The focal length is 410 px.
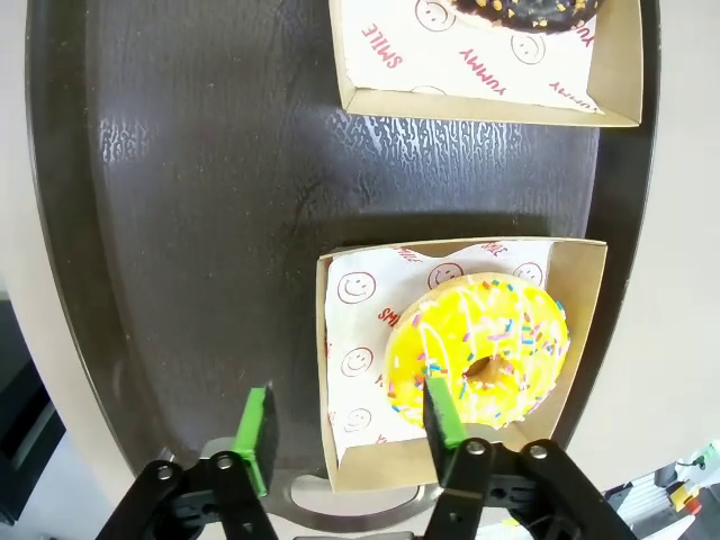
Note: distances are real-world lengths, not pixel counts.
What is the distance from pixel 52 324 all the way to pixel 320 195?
17.9cm

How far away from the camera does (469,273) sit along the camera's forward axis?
17.6cm

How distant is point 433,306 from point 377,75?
3.84 inches

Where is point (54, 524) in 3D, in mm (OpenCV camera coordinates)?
(-1854, 1516, 1618)

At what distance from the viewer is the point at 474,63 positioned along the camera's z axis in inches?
5.97

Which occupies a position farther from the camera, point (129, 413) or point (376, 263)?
point (129, 413)

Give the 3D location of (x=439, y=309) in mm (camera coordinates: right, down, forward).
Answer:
(34, 14, 168)

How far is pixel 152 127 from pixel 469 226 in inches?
6.05

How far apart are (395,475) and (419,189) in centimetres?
15.5

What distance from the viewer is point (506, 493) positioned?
0.300 ft

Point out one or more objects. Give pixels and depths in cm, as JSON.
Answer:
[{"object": "yellow donut", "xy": [478, 352], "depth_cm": 17.4}]

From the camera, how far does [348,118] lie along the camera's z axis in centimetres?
16.4

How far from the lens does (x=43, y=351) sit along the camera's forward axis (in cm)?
20.0

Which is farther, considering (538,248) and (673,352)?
(673,352)

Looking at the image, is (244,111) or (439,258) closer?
(244,111)

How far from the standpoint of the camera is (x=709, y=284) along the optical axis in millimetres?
230

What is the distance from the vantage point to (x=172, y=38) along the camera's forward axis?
14.2 centimetres

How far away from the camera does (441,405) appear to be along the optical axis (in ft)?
0.402
